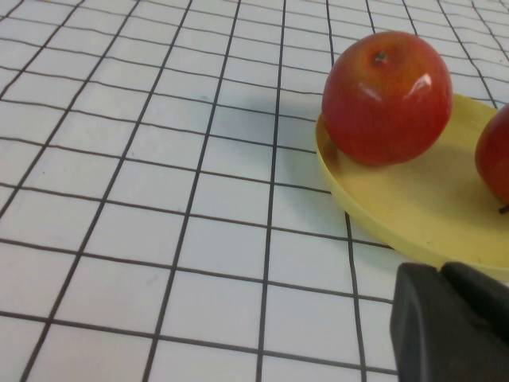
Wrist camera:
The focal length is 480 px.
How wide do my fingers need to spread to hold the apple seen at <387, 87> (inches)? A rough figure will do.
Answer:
That'd be about 3 in.
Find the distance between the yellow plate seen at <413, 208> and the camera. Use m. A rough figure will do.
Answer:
It's about 0.31 m away.
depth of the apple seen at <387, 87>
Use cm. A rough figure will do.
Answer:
28 cm.
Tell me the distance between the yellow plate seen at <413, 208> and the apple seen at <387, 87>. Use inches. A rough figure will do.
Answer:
I'd say 3 in.
